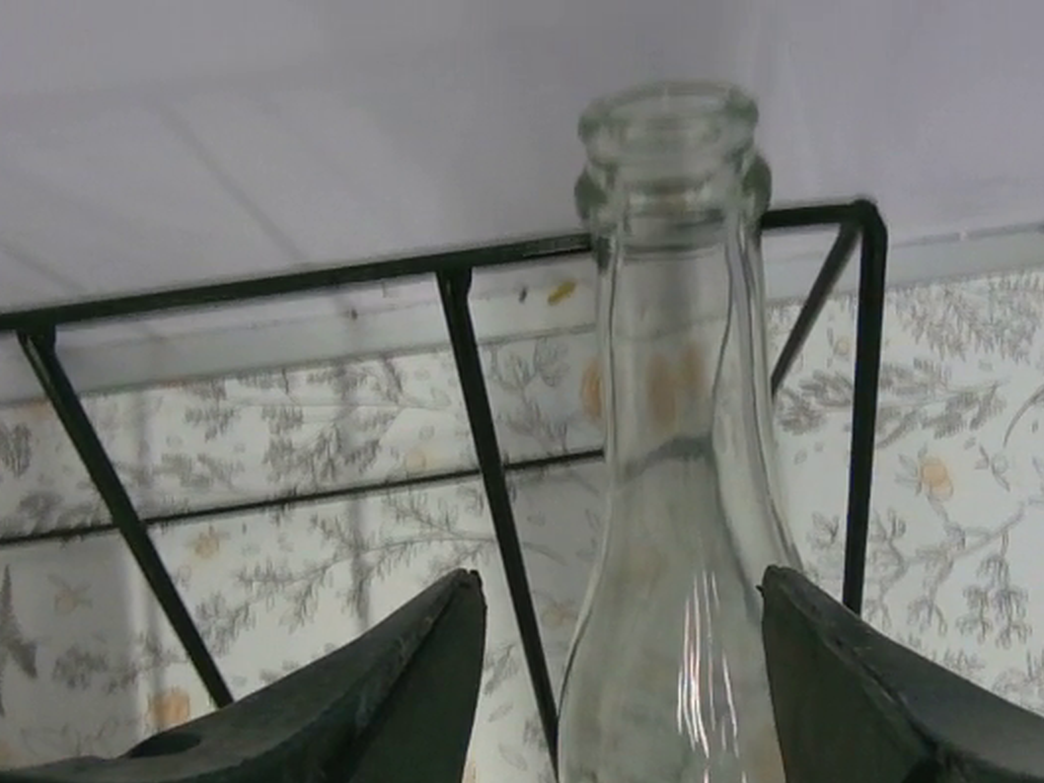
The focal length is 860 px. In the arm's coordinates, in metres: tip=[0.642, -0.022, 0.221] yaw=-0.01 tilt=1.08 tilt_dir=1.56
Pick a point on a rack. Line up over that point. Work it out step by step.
Rack: pixel (34, 324)
Spot straight below the gripper: (626, 630)
Gap right in the picture ≈ -0.116 m
Gap up in the picture ≈ 0.052 m
Picture right, in the arm's axes = (cos(yaw), sin(yaw)) = (cos(-0.01), sin(-0.01)) = (1.000, -0.010)
Picture up, in the arm's axes = (-sin(yaw), cos(yaw)) = (0.010, 1.000)
Move = gap right × picture right + gap up × picture up = -0.116 × (1.000, -0.010) + 0.052 × (0.010, 1.000) = (-0.115, 0.053) m
Target = tip + move = (0.642, -0.022) + (-0.115, 0.053) = (0.527, 0.031) m
Length of the move = √((-0.115)² + 0.053²) = 0.127 m
Already lined up (within 0.02 m)? 0.127 ≥ 0.02, so no
